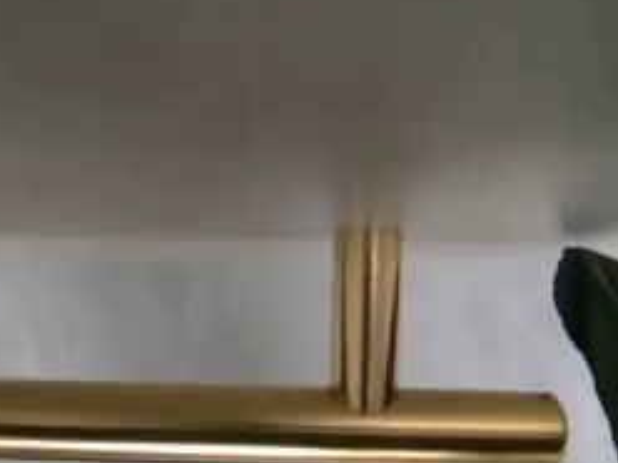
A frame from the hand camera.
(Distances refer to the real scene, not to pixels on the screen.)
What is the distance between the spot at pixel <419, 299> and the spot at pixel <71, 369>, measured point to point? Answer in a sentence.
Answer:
They're about 23.0 cm apart.
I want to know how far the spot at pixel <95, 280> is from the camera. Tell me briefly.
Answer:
Maybe 51.8 cm.
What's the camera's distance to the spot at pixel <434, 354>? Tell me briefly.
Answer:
Looks like 55.0 cm.
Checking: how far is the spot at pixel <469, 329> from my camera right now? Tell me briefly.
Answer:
55.4 cm, roughly.
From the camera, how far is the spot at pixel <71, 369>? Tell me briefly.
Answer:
50.2 cm from the camera.
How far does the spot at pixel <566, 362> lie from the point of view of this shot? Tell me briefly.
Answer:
56.1 cm from the camera.
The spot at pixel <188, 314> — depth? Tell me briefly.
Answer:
About 52.6 cm.
